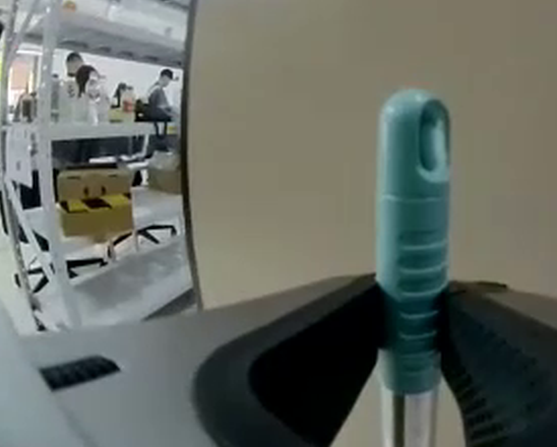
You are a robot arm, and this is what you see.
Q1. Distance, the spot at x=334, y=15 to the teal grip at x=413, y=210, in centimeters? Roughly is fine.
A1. Roughly 17 cm

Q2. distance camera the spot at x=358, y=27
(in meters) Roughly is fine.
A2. Roughly 0.17 m

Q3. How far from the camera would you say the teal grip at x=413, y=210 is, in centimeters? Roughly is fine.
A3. Roughly 9 cm

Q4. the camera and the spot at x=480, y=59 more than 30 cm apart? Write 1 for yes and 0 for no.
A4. 0

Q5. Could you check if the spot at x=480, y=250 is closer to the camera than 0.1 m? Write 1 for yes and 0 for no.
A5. 0

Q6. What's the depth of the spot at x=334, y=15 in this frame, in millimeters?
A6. Roughly 183 mm

